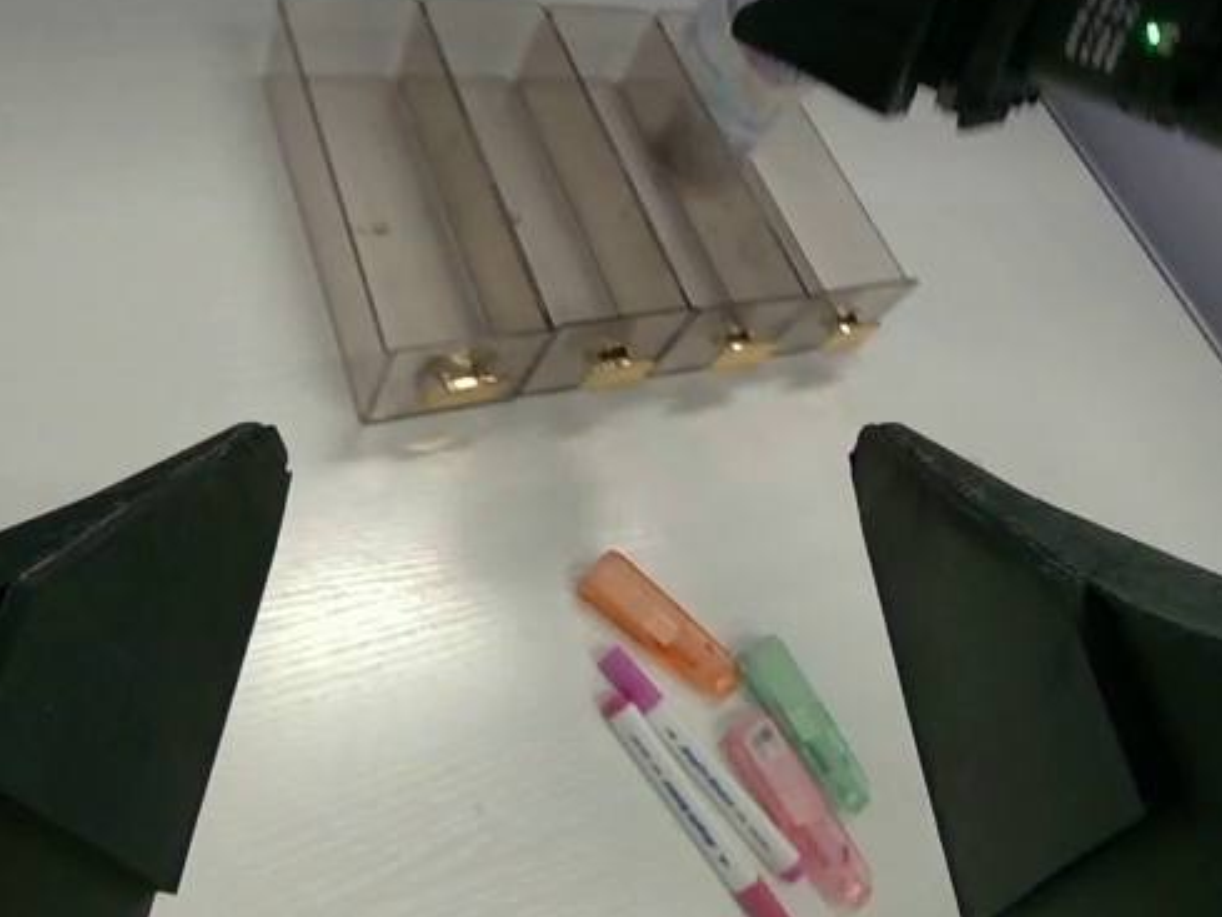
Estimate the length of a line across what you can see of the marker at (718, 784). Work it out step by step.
Physical span ≈ 12.2 cm
Edges: (606, 652), (798, 878)
Apparent span = √((798 − 606)² + (878 − 652)²) = 297 px
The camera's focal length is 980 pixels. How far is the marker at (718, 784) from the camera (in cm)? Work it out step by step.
Depth = focal length × physical span / apparent span = 980 × 12.2 / 297 = 40.3 cm
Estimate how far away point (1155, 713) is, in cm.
6.8
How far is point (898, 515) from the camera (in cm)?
12.9
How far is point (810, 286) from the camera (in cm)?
54.1
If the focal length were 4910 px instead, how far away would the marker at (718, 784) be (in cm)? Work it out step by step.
Depth = focal length × physical span / apparent span = 4910 × 12.2 / 297 = 201.7 cm
